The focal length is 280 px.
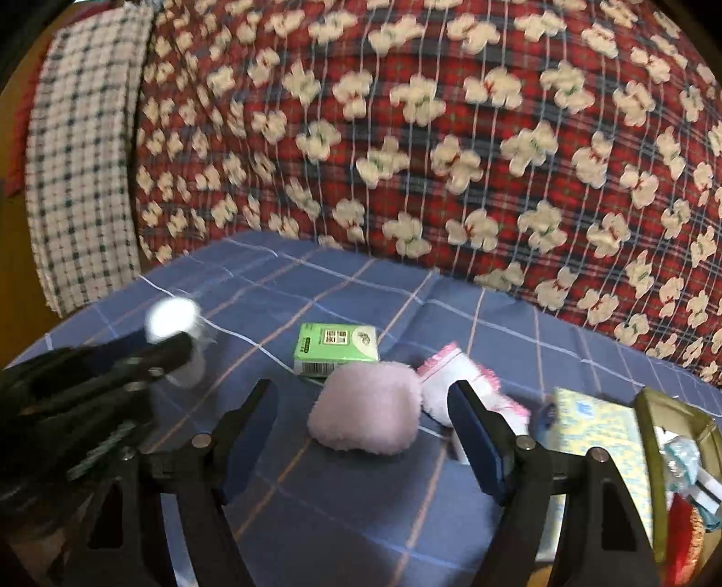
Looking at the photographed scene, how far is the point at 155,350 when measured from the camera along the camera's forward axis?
11.1 centimetres

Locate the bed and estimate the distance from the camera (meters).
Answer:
[313, 498], 0.135 meters

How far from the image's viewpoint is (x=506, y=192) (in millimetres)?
321

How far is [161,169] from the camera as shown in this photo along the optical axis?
1.874ft

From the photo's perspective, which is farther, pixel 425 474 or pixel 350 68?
pixel 350 68

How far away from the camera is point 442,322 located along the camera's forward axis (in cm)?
31.7

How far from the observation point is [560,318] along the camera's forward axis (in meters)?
0.374

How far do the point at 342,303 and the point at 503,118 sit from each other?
31.3 centimetres

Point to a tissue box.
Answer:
(593, 429)

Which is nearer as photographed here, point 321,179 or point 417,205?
point 417,205

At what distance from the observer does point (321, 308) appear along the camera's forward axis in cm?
31.3

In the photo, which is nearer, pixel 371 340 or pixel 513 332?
pixel 371 340

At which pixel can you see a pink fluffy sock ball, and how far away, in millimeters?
[366, 413], 157 millimeters

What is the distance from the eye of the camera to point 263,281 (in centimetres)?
35.8

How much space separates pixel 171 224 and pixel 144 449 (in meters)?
0.691

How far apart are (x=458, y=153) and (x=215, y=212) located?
537 millimetres

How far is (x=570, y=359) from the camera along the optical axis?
27.7 cm

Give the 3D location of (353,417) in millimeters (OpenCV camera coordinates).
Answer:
(-5, 74, 158)

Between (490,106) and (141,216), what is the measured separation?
88.1 centimetres

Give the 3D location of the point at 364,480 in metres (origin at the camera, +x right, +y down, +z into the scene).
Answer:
(0.002, 0.117, 0.150)
